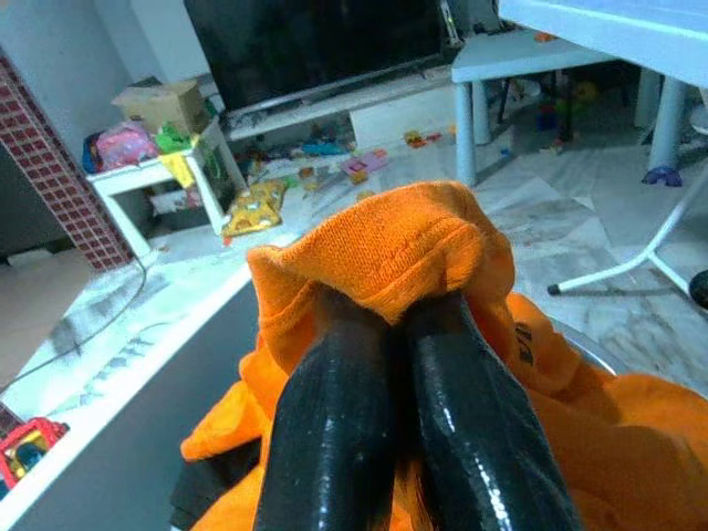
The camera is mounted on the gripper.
Does the gap between the lens and the surface at <568, 313> exceed 770 mm? Return a boolean. true
How far away does the surface at <425, 445> sit from the point where this was shot? No need to be exact. Tell me briefly. Its depth is about 60 mm.
How far is the surface at <540, 284> from the surface at <425, 445>? No need to be exact. Tell me briefly. About 1223 mm, straight-line.
I'd like the distance from the camera to the surface at <350, 257>. No need to be exact. Tell me briefly. The depth is 74 mm.
